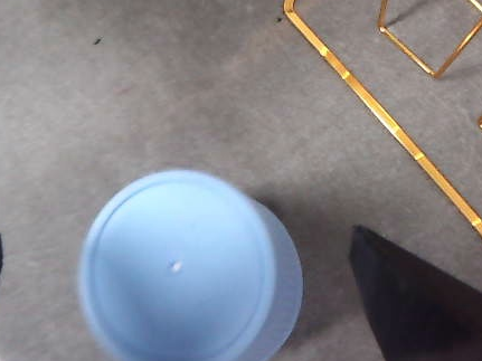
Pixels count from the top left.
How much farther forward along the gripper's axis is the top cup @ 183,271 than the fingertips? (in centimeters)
4.5
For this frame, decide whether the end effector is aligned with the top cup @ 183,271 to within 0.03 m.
No.
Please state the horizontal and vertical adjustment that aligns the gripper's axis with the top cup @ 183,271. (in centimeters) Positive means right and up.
(0.2, -4.2)
